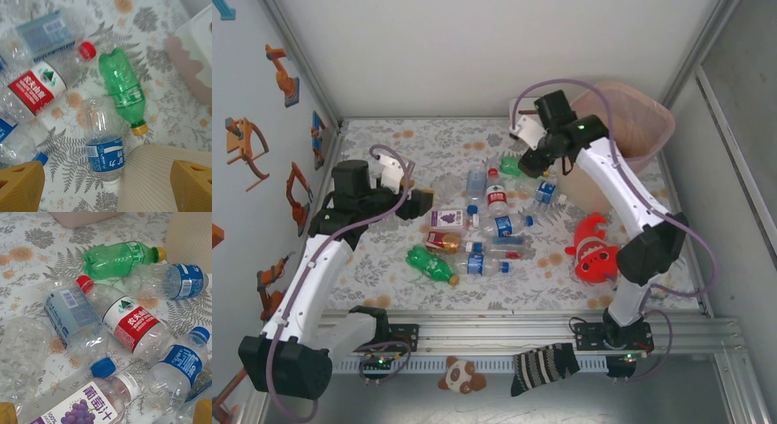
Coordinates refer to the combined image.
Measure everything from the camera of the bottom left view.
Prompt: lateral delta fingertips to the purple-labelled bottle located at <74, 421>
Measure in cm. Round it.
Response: left 3 cm

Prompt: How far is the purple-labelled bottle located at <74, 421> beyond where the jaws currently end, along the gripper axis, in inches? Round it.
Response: approximately 5 in

